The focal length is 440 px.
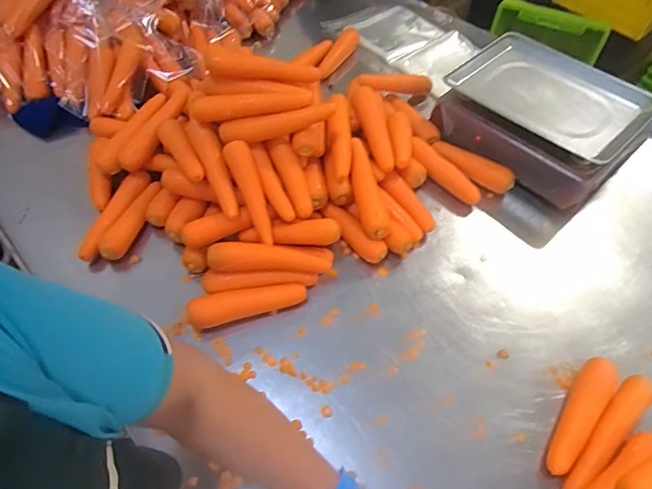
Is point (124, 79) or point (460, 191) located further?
point (124, 79)

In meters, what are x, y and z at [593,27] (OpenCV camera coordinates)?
(0.949, -0.770, 1.561)

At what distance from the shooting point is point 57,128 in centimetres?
93.5

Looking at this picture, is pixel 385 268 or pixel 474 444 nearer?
pixel 474 444

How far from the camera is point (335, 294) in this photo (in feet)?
2.28

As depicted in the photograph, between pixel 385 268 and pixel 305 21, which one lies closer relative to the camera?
pixel 385 268

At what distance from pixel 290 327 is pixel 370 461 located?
214mm

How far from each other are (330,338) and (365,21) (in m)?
0.88

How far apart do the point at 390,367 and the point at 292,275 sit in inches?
7.78

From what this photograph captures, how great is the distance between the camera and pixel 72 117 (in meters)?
0.91

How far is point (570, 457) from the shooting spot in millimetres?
548

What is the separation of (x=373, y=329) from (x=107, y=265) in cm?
45.3

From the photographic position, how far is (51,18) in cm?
94.3

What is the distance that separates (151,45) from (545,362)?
0.95 meters

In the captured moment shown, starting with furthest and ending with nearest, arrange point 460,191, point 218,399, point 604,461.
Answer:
point 460,191
point 604,461
point 218,399

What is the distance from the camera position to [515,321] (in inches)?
26.56

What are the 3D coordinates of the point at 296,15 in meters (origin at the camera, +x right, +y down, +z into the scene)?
(-0.086, -0.666, 1.280)

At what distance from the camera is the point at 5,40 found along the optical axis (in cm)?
91.1

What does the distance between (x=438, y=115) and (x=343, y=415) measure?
60.0 cm

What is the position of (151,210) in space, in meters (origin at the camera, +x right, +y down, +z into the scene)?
(-0.300, -0.059, 0.756)

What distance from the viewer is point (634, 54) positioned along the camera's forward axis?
182.9cm

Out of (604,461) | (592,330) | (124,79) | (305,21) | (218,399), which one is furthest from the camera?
(305,21)

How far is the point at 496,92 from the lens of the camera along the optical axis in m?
0.82
